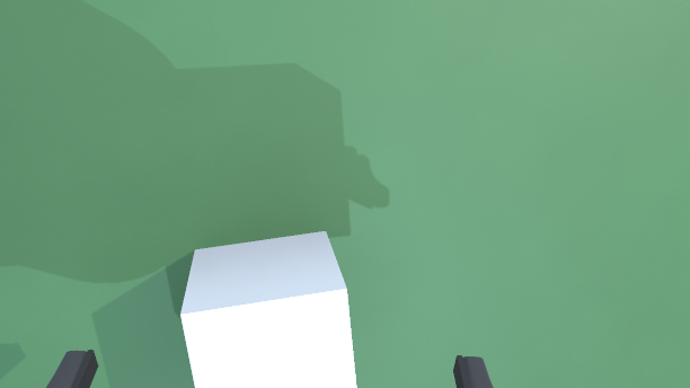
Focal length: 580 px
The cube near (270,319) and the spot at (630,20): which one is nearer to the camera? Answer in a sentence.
Between the cube near (270,319) and the spot at (630,20), the one more in the foreground is the cube near (270,319).
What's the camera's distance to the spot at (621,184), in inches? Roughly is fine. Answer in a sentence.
Relative to the camera, the spot at (621,184) sits at a depth of 8 in.
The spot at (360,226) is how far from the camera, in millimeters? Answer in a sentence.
The camera is separated from the spot at (360,226) by 188 mm.
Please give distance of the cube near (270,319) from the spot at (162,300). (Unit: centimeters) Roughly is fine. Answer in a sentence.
A string stretched from the cube near (270,319) to the spot at (162,300) would measure 6 cm.
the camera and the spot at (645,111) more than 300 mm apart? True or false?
False.
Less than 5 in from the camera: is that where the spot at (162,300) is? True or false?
False.
